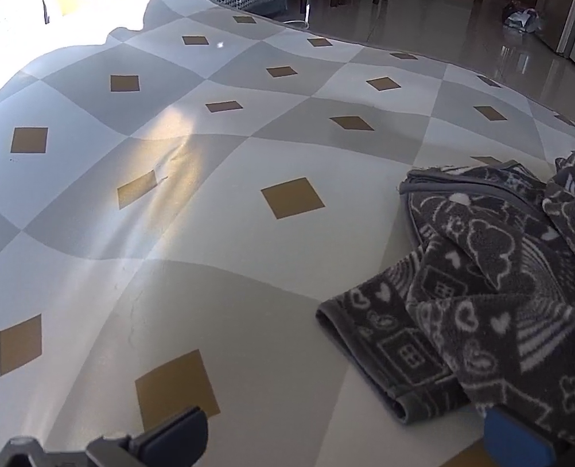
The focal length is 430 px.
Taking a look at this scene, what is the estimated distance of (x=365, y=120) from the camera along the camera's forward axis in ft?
1.672

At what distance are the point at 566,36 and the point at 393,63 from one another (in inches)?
97.64

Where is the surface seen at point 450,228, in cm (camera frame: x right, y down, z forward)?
(9.9, -0.5, 25.0)

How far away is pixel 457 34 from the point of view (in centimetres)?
236.0

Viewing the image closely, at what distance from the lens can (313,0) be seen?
7.705 feet

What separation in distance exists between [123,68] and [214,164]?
12.55 inches

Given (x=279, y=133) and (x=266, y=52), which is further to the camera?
(x=266, y=52)

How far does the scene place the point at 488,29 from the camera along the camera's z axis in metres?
2.670

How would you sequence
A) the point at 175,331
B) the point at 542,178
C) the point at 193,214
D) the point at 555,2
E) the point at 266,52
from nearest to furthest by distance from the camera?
the point at 175,331 → the point at 193,214 → the point at 542,178 → the point at 266,52 → the point at 555,2

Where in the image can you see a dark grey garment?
[567, 306]

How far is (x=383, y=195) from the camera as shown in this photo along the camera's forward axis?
354mm

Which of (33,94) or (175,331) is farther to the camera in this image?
(33,94)

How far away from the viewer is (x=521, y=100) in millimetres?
696

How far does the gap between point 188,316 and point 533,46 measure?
3177mm

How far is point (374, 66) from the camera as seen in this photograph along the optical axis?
0.704m

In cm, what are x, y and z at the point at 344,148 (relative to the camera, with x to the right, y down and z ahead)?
(5.4, -8.5, 41.8)

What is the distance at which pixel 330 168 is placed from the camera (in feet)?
1.263

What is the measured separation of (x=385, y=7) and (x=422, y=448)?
3.017 m

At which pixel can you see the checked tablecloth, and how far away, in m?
[165, 202], 0.372 m
